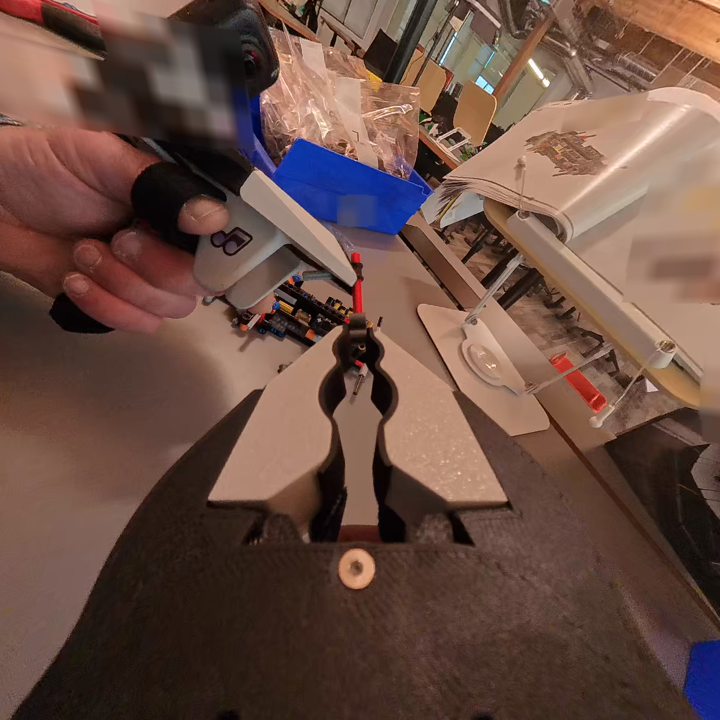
Which of these two is further from the camera: the partly built model near x=302, y=311, the booklet stand near x=483, y=366? booklet stand
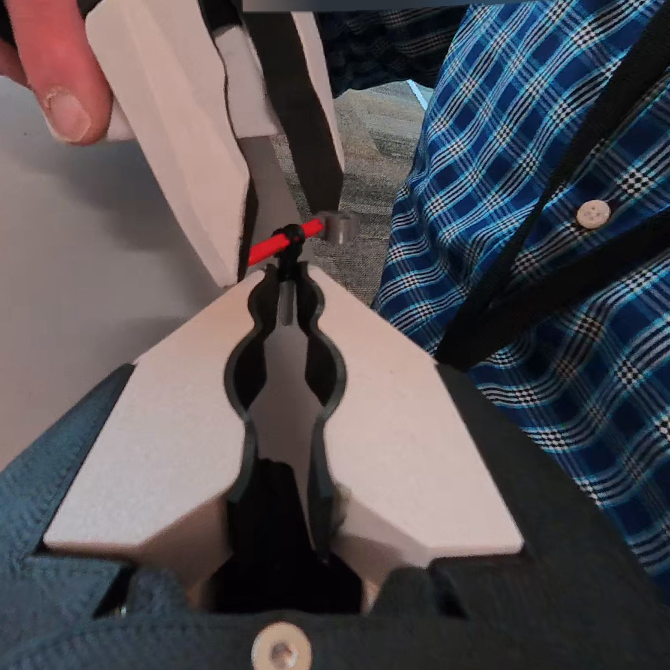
Which of these two is further from the camera: pixel x=498, y=63, the black connector near x=294, y=239? pixel x=498, y=63
